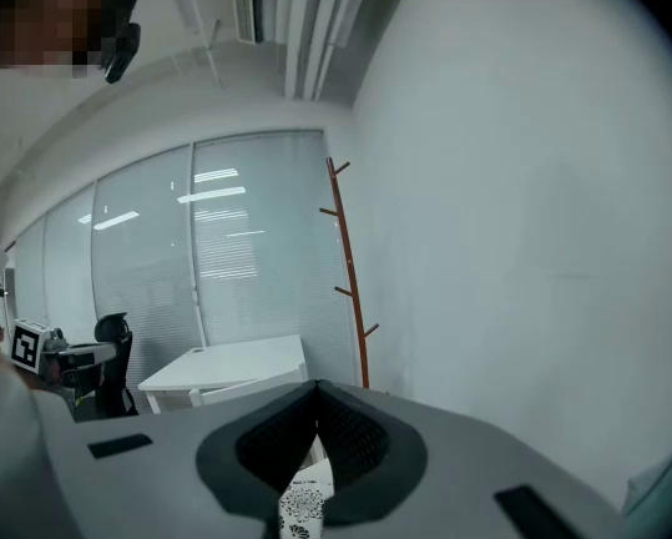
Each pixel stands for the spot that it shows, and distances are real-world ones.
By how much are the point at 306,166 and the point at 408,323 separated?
51.92 inches

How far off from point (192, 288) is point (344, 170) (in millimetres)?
1419

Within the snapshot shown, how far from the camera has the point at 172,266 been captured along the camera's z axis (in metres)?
1.048

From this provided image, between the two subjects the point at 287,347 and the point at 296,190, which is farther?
the point at 296,190

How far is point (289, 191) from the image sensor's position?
129.7 cm

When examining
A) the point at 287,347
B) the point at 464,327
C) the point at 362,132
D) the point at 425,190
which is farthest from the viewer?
the point at 362,132

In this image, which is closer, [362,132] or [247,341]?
[247,341]

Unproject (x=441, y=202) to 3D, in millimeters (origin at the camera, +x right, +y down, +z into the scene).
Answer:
(470, -300, 772)

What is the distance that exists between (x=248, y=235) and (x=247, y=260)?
0.174 meters

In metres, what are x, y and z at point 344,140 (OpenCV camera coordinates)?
(0.085, -1.067, 1.416)

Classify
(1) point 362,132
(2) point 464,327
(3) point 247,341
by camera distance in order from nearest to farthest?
(2) point 464,327 → (3) point 247,341 → (1) point 362,132

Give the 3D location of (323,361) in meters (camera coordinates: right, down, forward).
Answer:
(-0.086, 0.677, 1.287)

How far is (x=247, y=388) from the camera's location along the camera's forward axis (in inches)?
17.42

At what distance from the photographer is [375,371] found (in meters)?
1.351

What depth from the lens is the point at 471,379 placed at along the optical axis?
2.086 ft

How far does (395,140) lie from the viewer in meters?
0.985

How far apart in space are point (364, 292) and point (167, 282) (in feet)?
4.720

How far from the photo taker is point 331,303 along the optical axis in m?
1.327

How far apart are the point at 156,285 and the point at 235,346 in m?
0.744

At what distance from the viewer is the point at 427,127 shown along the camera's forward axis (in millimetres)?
746

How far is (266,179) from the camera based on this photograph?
125.9 cm

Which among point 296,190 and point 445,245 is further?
point 296,190

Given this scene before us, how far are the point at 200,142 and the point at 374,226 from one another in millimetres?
1532
